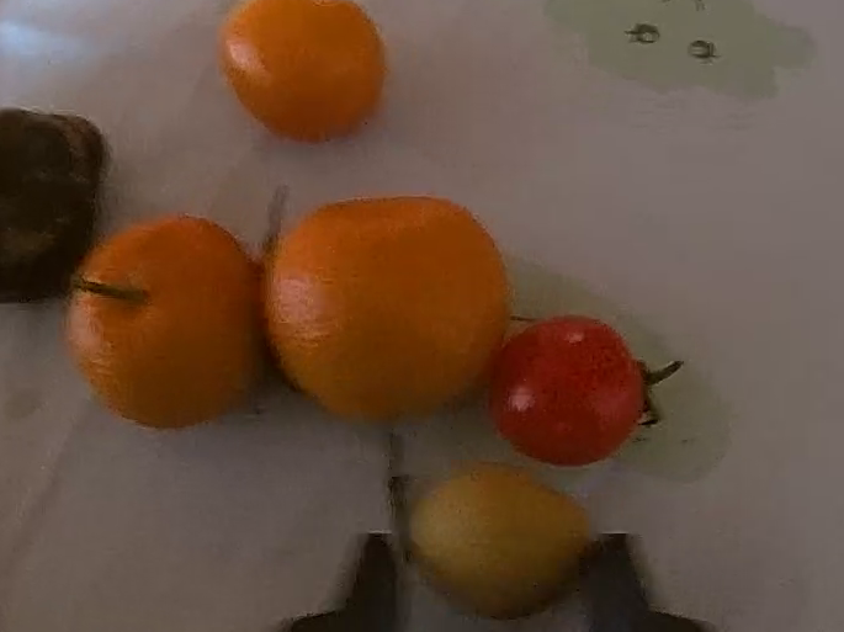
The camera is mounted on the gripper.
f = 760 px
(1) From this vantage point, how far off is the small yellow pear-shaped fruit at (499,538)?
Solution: 10.6 cm
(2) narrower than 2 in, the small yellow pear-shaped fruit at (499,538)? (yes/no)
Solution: yes
